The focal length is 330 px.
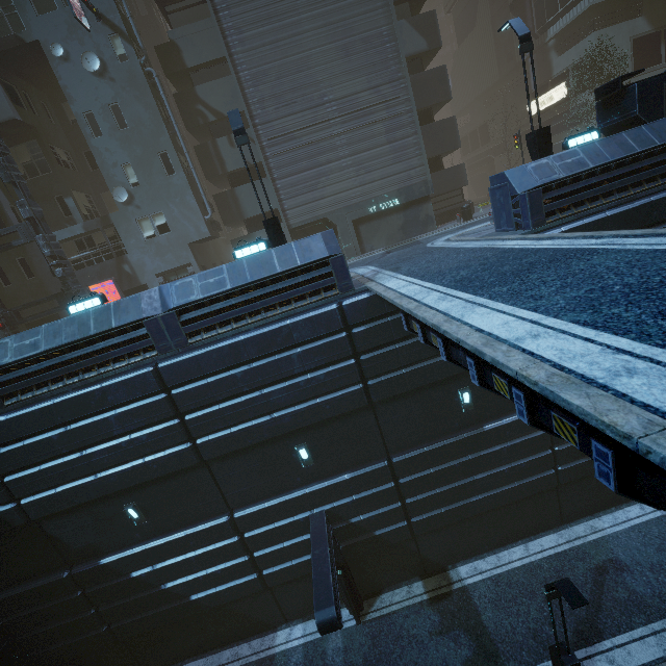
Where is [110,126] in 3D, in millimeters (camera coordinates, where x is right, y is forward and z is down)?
(-12718, 19062, -11825)

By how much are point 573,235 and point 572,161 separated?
4.42 metres

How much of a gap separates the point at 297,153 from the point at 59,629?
23.6 meters

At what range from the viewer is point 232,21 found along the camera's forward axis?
17203 mm

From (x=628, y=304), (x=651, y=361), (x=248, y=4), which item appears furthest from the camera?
(x=248, y=4)

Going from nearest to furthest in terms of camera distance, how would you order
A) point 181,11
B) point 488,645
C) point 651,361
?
point 651,361
point 488,645
point 181,11

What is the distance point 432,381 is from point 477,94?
155ft

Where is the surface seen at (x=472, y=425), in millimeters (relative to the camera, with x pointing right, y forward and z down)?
(5162, 12281, 3397)

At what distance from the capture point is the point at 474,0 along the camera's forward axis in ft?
126

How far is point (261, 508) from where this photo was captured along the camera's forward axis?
38.7ft

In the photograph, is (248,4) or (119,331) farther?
(248,4)

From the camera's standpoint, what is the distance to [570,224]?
10484mm

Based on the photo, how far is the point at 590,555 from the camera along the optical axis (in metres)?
12.5

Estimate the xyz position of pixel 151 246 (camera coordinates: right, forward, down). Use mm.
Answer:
(-11392, 20891, -5451)

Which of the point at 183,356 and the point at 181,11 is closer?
the point at 183,356

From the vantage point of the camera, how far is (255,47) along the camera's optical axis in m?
17.6

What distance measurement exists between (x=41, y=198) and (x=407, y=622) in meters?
29.8

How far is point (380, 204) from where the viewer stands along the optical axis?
2022 cm

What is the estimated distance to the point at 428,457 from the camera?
11984mm

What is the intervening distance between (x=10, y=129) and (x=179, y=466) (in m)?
22.8

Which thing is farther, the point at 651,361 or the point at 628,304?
the point at 628,304

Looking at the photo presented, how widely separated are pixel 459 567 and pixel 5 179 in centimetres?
2852

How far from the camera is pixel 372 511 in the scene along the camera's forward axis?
12438 mm
